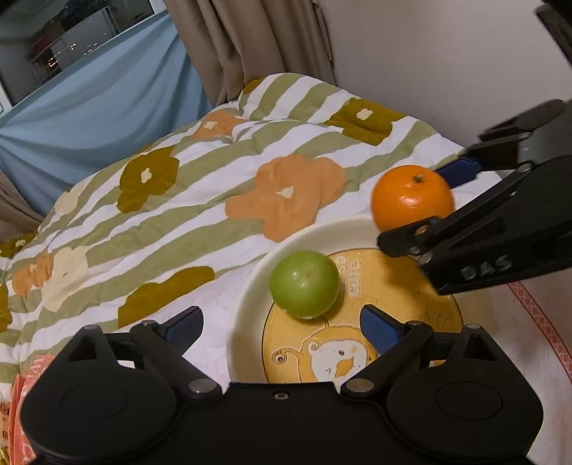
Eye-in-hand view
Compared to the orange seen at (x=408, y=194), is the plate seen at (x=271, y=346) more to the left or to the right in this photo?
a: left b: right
a
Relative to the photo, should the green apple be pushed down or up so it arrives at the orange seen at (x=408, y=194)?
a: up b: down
a
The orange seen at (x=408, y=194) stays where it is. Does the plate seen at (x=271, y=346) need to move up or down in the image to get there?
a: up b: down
a
